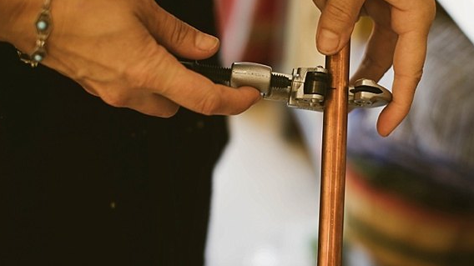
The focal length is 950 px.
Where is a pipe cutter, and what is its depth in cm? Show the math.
Location: (293, 85)
Opposite edges: (183, 63), (390, 100)
Size in the image = sqrt((390 - 183)^2 + (100 - 63)^2) = 210 px
Actual size: about 12.8 cm
Distance from the camera = focal length * actual size / size in the image = 950 * 12.8 / 210 = 57.9 cm
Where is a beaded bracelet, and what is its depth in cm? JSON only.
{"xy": [42, 19], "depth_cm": 53.2}
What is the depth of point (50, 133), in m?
0.645
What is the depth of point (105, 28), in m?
0.536
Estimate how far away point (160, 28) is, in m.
0.566
